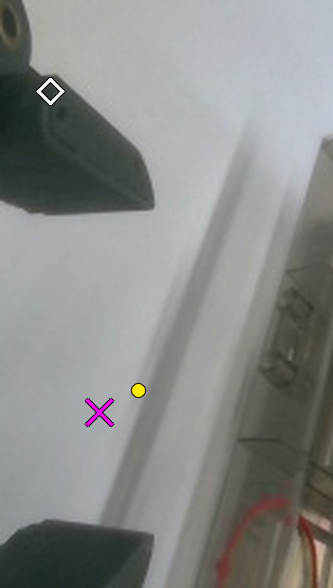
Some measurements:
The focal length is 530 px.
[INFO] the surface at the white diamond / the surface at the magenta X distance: 14.0 centimeters
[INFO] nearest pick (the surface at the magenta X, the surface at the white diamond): the surface at the white diamond
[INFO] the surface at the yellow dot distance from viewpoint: 20.2 centimeters
